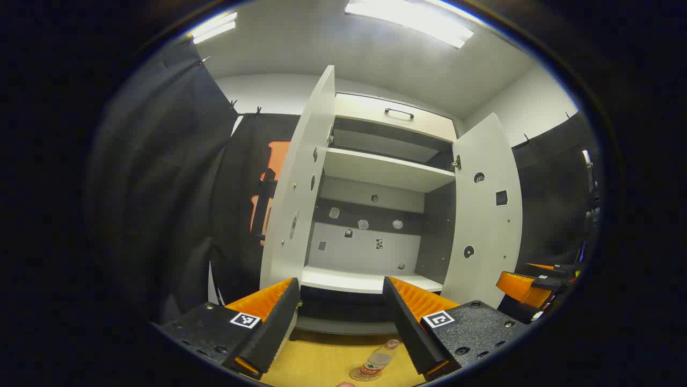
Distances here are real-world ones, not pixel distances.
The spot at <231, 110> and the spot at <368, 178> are 1047 mm apart.
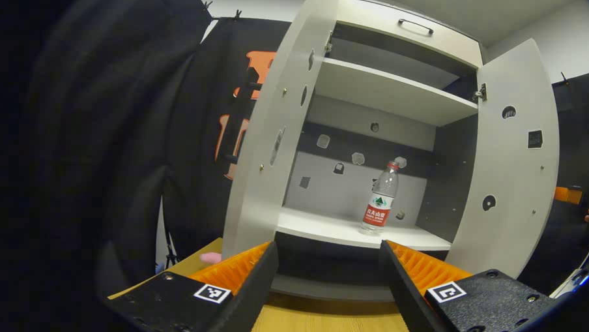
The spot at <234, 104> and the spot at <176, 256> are 958 mm apart.
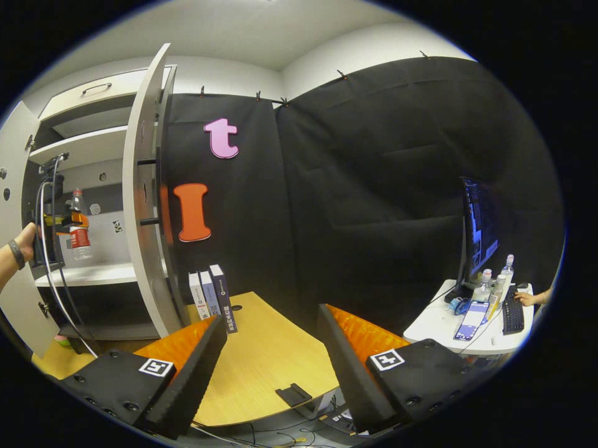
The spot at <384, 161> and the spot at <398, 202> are 226 mm apart.
